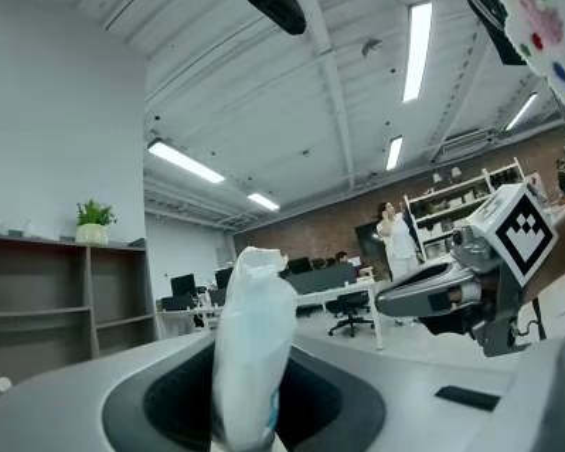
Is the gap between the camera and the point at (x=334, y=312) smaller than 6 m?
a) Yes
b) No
a
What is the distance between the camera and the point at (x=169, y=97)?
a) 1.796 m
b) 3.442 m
a
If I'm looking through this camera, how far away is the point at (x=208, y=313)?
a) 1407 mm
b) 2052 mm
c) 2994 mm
c
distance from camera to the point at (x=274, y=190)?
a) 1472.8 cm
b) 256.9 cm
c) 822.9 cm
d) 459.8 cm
d
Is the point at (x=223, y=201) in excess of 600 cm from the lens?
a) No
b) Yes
a
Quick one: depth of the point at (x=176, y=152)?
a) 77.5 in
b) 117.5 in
a
